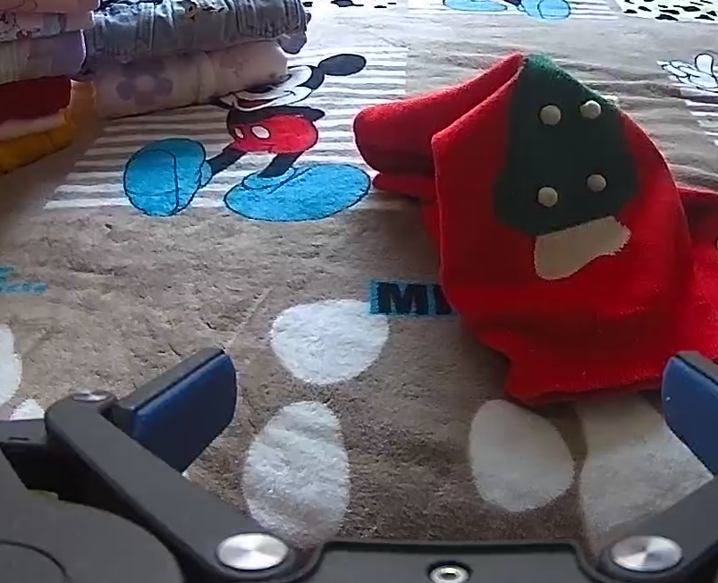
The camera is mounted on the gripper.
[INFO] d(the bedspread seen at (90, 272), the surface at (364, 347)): 21 centimetres.
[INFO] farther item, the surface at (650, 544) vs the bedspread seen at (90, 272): The bedspread seen at (90, 272).
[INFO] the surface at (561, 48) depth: 72 centimetres.
